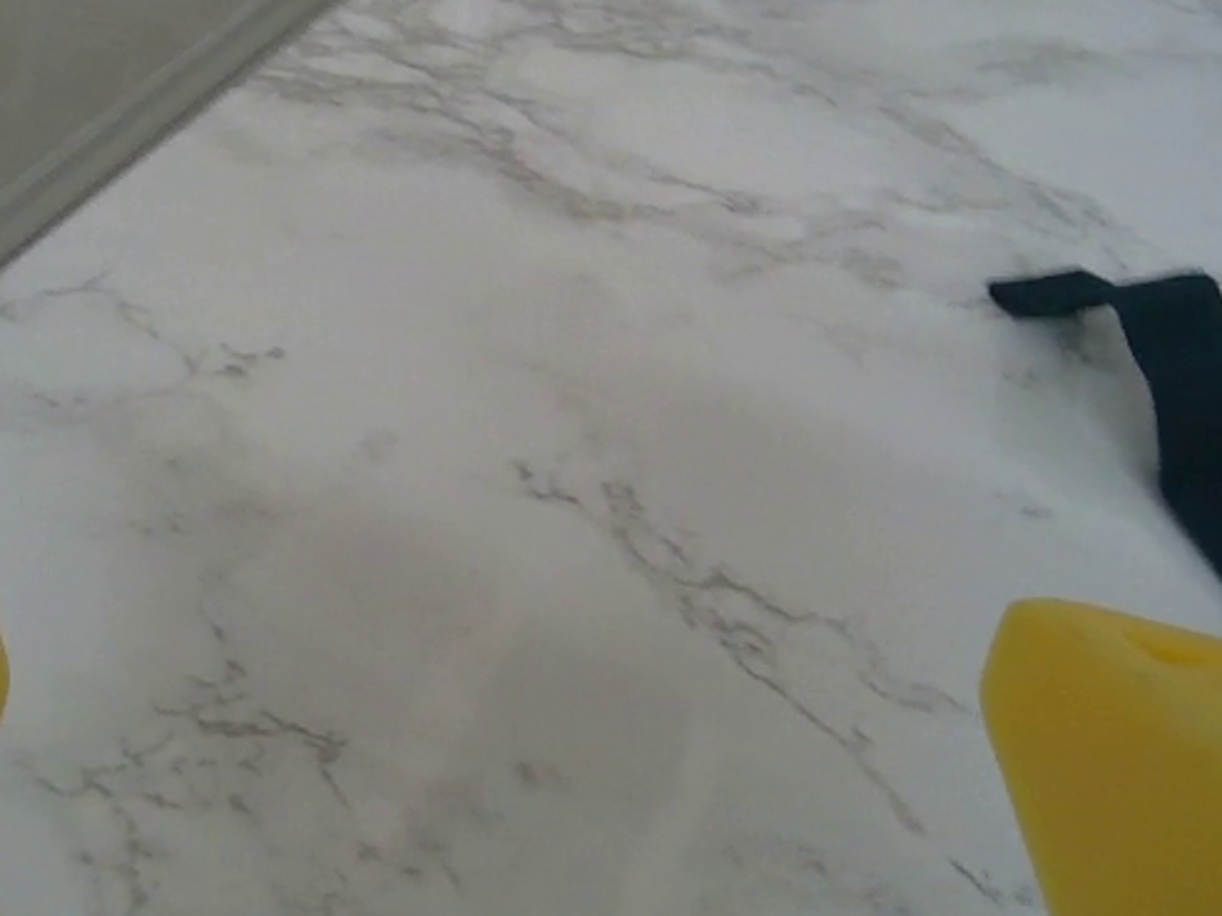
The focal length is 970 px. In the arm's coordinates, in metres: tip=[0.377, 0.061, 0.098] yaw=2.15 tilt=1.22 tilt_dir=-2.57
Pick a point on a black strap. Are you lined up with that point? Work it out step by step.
Black strap: at (1188, 397)
Where the gripper would land, going straight down: (478, 862)
Error right in the image ≈ 0.149 m
Error up in the image ≈ 0.089 m
Image right, in the arm's axes = (cos(yaw), sin(yaw)) = (cos(2.15), sin(2.15)) = (-0.547, 0.837)
Image up, in the arm's axes = (-sin(yaw), cos(yaw)) = (-0.837, -0.547)
Move = error right * image right + error up * image up = 0.149 * (-0.547, 0.837) + 0.089 * (-0.837, -0.547) = (-0.156, 0.076) m
Target = tip + move = (0.377, 0.061) + (-0.156, 0.076) = (0.221, 0.137) m
Distance to move = sqrt((-0.156)^2 + 0.076^2) = 0.174 m
Lined up (within 0.02 m)? 0.174 >= 0.02, so no
